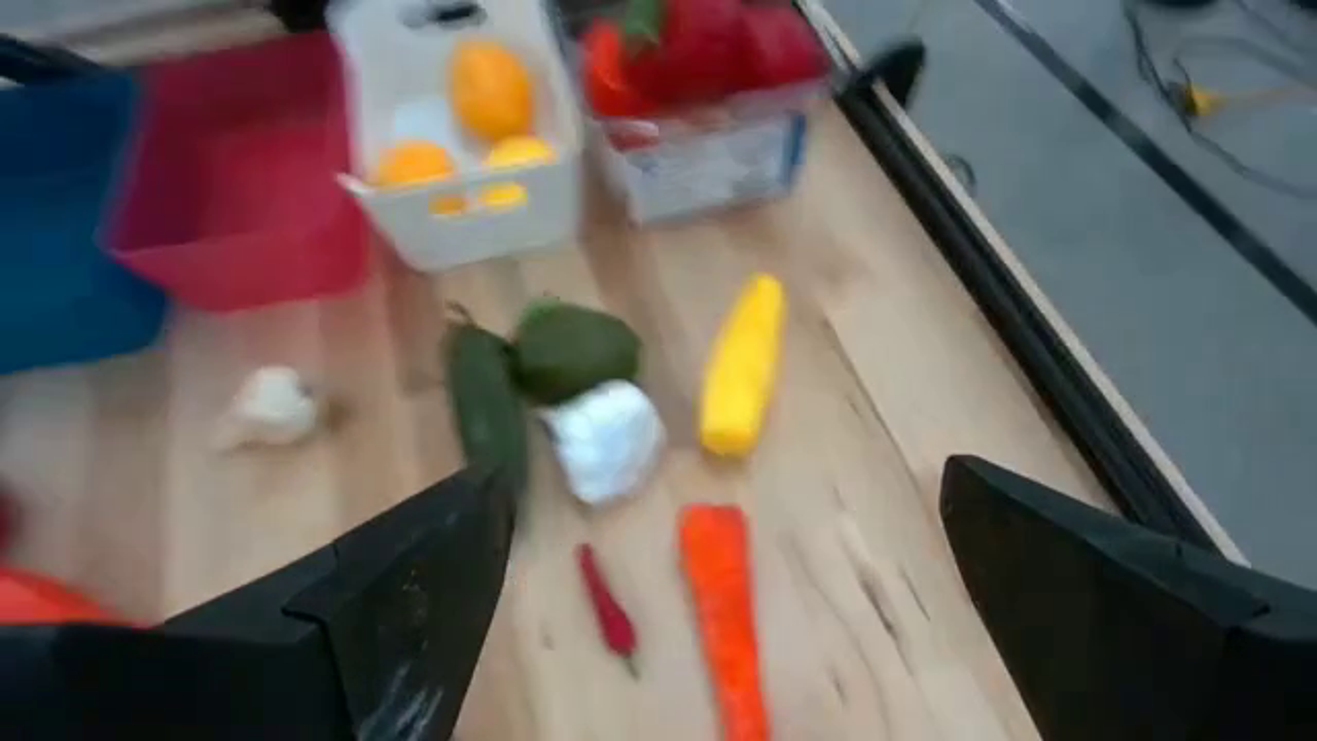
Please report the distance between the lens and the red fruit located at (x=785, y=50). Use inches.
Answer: 14.9 inches.
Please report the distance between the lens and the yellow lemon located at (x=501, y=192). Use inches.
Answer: 15.5 inches.
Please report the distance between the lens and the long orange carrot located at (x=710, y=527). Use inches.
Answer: 12.6 inches.
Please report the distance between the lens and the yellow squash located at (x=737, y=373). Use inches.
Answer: 14.2 inches.
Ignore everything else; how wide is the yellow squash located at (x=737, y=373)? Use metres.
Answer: 0.036 metres.
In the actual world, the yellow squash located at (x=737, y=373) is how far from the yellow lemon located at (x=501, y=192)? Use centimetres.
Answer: 17.5 centimetres.
